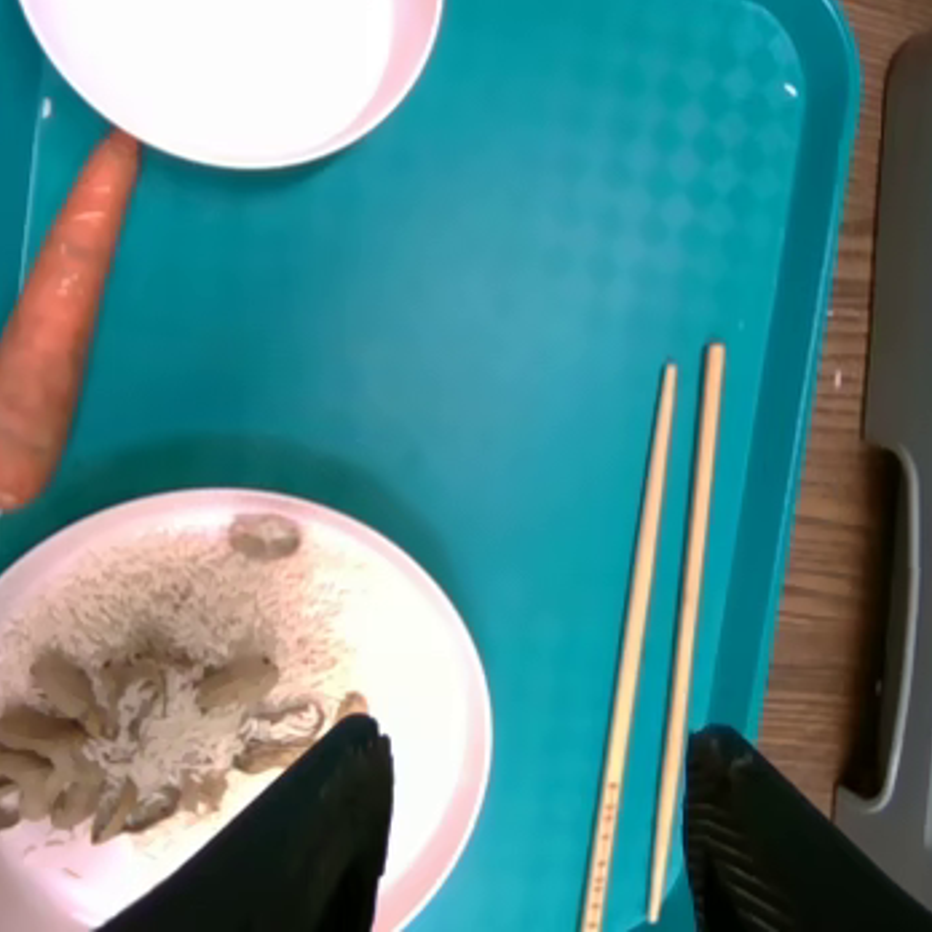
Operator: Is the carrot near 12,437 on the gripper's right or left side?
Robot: Left
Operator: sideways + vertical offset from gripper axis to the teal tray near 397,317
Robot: Left by 5.2 cm, then down by 2.3 cm
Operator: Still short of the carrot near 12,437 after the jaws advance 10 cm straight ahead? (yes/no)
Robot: Yes
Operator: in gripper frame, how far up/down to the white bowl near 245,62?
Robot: Up by 6.2 cm
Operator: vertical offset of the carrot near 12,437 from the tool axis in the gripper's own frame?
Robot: Down by 3.9 cm
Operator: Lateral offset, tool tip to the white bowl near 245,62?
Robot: Left by 9.7 cm
